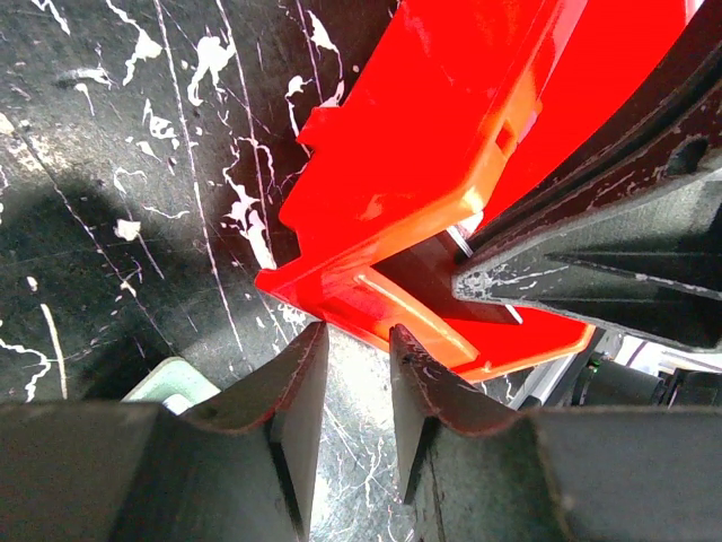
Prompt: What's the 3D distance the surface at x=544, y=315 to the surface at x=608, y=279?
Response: ~4.6cm.

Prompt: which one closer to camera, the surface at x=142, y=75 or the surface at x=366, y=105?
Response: The surface at x=142, y=75.

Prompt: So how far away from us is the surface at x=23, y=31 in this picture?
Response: ~9.9cm.

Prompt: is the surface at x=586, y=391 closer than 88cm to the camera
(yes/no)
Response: Yes.

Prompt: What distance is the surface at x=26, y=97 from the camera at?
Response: ~10.2cm.

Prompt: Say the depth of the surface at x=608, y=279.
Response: ~13.5cm.

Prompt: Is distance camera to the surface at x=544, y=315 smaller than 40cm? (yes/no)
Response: Yes.

